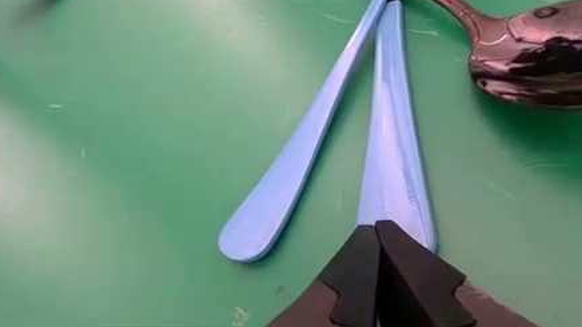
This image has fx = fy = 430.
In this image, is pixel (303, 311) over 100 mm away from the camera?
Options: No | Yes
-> No
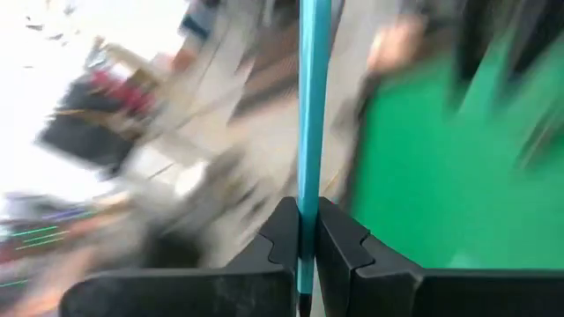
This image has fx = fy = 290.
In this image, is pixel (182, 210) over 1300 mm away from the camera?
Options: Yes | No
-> Yes
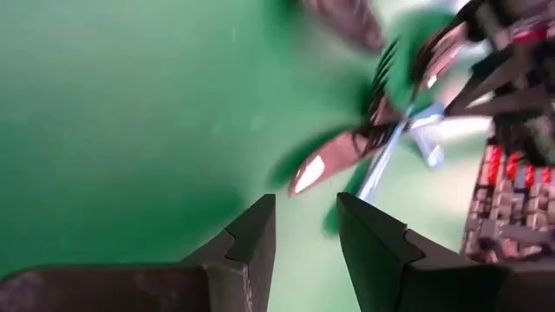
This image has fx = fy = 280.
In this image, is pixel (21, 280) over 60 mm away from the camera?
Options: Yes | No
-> No
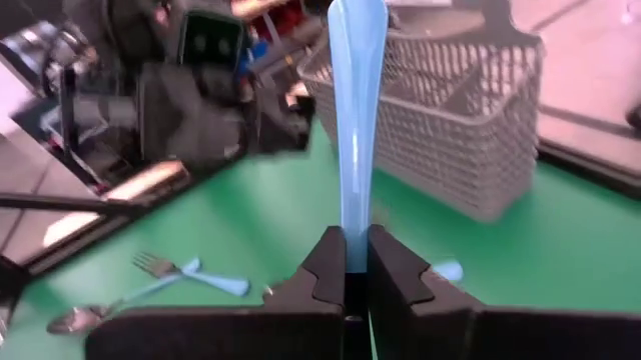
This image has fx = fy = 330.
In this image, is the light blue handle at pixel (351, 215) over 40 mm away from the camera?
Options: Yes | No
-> Yes
